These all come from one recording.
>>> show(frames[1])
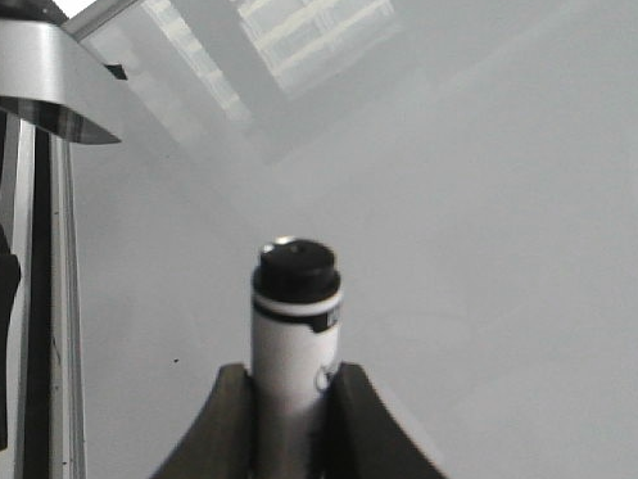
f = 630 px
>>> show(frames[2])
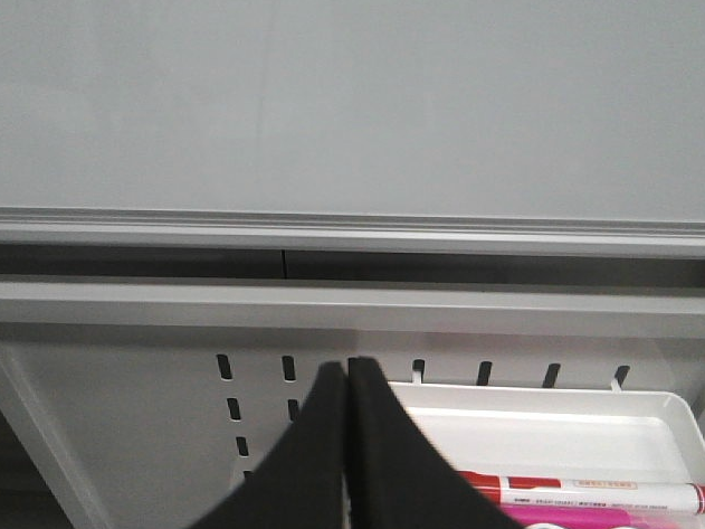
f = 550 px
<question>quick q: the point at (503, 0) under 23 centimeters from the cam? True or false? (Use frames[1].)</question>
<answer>False</answer>
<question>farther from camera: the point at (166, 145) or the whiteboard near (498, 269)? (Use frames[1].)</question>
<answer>point at (166, 145)</answer>
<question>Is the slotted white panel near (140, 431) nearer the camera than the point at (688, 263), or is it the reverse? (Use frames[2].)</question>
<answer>point at (688, 263)</answer>
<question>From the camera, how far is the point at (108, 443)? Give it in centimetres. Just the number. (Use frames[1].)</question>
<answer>30.9</answer>
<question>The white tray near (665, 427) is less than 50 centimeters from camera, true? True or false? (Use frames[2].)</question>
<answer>True</answer>
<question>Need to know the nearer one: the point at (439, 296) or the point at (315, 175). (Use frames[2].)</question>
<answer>point at (315, 175)</answer>
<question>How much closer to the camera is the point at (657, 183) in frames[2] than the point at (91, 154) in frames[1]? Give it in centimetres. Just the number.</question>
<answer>22.4</answer>
